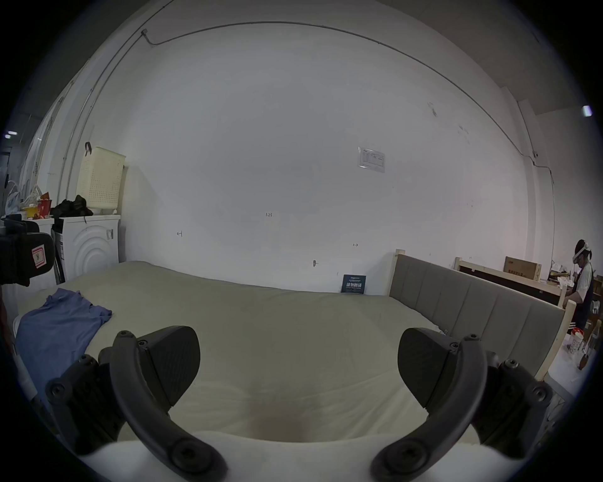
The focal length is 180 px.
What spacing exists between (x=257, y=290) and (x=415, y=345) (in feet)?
3.490

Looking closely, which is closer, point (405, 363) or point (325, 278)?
point (405, 363)

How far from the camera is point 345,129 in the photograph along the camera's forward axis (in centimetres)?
111.7

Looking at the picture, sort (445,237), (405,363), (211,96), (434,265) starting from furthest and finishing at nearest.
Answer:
(445,237), (211,96), (434,265), (405,363)

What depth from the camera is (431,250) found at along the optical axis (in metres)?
1.270

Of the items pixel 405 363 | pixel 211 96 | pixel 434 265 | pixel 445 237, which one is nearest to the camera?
pixel 405 363

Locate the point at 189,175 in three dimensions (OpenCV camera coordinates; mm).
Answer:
(-797, -468, 1048)

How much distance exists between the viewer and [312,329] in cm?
67.8

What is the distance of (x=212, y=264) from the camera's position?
1.121 meters

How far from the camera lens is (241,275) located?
1.145 metres

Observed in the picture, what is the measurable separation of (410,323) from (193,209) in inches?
57.65

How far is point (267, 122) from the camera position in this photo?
1062mm

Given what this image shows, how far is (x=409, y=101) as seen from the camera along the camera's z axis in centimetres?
111.8

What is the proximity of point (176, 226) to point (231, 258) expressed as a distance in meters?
0.484

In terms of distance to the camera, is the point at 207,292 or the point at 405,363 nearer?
the point at 405,363

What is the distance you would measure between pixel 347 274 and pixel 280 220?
59.9 cm

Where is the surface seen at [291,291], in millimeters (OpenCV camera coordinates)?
(-66, 316, 1108)

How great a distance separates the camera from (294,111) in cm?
107.0

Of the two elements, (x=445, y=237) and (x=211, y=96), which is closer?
(x=211, y=96)

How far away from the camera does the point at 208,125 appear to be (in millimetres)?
1018

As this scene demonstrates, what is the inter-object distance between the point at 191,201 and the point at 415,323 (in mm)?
1527

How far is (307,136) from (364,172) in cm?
47.8

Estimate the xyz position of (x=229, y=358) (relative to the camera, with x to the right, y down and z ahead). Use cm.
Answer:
(-21.6, 35.3, 43.4)
